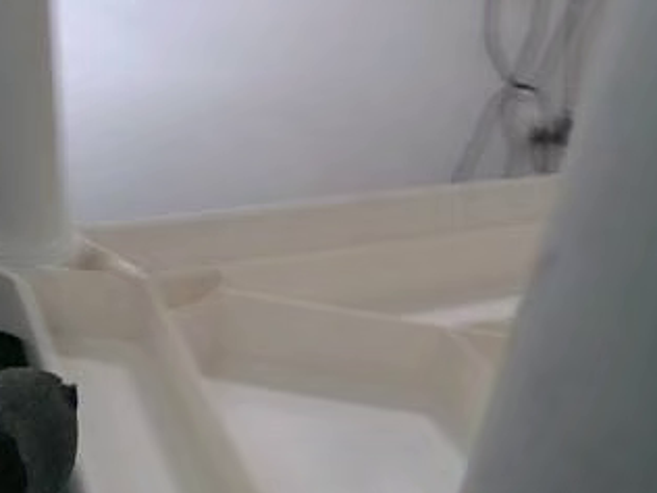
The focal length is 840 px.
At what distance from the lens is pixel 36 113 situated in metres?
0.365

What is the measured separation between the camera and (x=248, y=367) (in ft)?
1.110

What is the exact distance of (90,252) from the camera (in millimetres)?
385

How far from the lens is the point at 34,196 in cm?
37.4

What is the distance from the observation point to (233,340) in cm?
34.5
